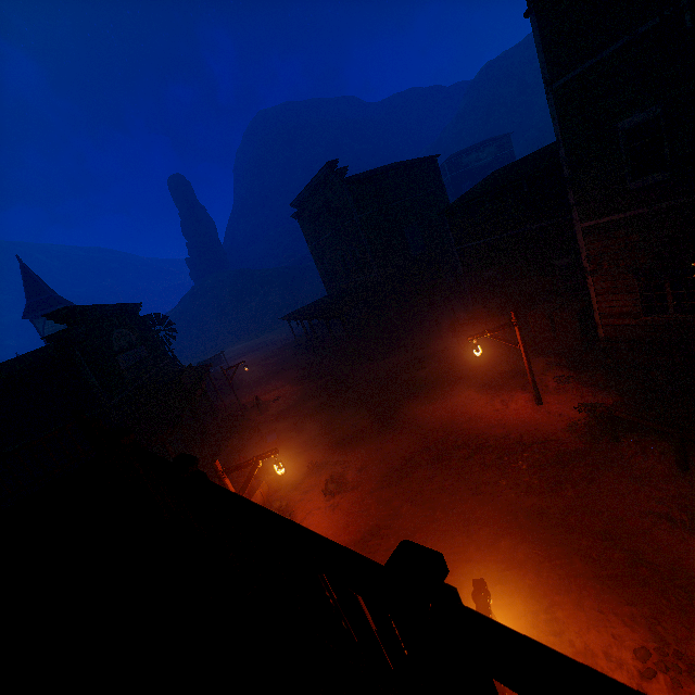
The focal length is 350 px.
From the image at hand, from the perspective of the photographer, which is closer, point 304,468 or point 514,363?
point 304,468

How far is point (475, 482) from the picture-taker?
373 inches

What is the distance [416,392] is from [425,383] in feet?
2.62

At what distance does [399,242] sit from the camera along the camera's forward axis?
24.8 metres

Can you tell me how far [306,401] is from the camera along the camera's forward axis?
20.6 metres

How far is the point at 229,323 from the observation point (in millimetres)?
67875

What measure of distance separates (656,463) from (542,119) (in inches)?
3228

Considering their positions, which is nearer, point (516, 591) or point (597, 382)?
point (516, 591)

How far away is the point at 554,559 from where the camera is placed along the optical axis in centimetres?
680

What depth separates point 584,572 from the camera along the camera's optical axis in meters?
6.38

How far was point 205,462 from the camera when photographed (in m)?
14.8

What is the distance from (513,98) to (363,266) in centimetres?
7586

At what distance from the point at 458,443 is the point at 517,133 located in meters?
82.4

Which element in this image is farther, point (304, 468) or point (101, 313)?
point (101, 313)

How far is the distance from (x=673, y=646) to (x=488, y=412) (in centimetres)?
764

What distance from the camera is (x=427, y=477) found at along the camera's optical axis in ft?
34.2

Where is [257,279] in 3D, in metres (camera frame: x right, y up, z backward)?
(-17.97, 13.61, -69.69)

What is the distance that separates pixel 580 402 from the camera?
35.9ft

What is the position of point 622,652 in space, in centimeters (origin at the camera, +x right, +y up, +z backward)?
(409, -453, -517)

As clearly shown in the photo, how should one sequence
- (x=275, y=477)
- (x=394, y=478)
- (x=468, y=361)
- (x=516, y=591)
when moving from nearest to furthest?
(x=516, y=591), (x=394, y=478), (x=275, y=477), (x=468, y=361)

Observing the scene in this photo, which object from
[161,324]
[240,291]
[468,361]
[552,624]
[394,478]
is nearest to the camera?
[552,624]

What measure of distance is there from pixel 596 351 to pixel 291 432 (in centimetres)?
1337

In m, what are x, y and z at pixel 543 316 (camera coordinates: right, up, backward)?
(8.08, 1.28, -14.32)
